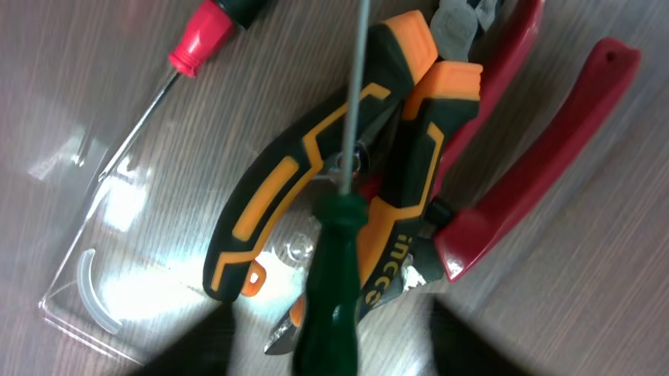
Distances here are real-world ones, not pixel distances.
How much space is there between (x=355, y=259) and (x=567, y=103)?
9.4cm

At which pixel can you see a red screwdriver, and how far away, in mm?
(199,38), 108 mm

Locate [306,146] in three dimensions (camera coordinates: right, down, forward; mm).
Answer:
(-8, -12, 95)

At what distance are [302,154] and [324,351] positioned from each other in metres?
0.053

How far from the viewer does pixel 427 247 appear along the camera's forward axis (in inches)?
4.95

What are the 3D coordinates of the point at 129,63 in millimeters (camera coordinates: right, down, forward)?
(-77, -47, 125)

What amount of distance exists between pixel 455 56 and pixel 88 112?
0.439ft

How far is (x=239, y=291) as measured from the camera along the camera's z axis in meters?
0.103

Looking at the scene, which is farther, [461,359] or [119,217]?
[119,217]

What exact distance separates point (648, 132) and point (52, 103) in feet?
0.769

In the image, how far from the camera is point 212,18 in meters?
0.107

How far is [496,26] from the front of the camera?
12.3 cm

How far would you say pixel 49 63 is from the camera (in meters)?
0.125

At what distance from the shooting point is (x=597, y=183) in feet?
0.459

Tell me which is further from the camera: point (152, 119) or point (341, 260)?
point (152, 119)

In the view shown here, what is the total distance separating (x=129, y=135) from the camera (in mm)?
131

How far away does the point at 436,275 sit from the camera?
0.128m

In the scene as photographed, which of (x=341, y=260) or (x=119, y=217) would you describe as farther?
(x=119, y=217)
